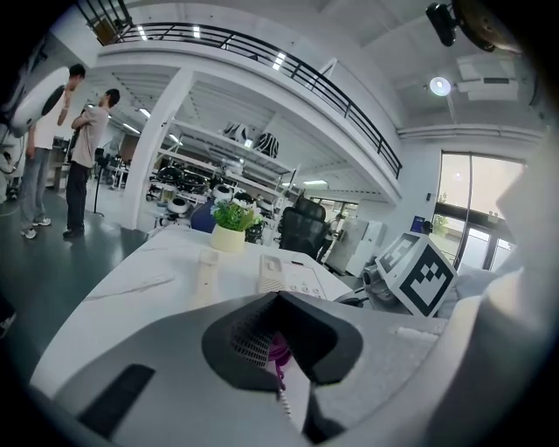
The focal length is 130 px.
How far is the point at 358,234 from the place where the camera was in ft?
11.565

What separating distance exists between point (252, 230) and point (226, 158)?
108.5cm

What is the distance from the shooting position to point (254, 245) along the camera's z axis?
1.961 ft

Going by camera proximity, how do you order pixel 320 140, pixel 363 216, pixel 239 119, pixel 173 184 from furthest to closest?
pixel 363 216 > pixel 239 119 > pixel 320 140 > pixel 173 184

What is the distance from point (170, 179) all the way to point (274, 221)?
159.2 cm

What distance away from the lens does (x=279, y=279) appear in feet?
0.912

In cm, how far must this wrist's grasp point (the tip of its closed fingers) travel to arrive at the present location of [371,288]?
11.7

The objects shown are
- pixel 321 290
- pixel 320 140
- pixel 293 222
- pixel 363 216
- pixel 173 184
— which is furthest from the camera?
pixel 363 216

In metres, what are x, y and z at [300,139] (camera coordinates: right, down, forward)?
(0.495, -1.905, 2.599)

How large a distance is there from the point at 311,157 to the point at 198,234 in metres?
3.531

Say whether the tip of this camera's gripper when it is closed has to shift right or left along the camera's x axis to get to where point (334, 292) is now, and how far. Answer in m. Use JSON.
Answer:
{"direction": "right", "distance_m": 0.188}

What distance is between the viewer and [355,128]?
7.092ft

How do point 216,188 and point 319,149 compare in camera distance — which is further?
point 319,149

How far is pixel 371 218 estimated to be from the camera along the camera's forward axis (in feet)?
11.744

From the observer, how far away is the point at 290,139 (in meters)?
2.726

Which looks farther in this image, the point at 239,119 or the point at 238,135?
the point at 239,119

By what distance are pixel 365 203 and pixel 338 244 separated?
1650mm

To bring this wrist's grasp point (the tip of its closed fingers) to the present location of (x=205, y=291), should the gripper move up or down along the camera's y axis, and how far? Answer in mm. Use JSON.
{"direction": "down", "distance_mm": 66}

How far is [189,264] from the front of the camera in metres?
0.285

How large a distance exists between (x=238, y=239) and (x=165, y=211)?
184.9cm

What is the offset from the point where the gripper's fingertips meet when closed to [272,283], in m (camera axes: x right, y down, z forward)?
(-0.018, 0.068, 0.152)

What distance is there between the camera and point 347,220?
4030 millimetres

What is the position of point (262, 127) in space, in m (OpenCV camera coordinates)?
(-0.341, -2.220, 2.570)

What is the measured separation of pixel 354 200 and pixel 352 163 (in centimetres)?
230.6

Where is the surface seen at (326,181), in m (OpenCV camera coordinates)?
(1.723, -1.566, 4.401)

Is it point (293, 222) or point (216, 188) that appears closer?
point (293, 222)

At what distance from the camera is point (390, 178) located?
2.466 m
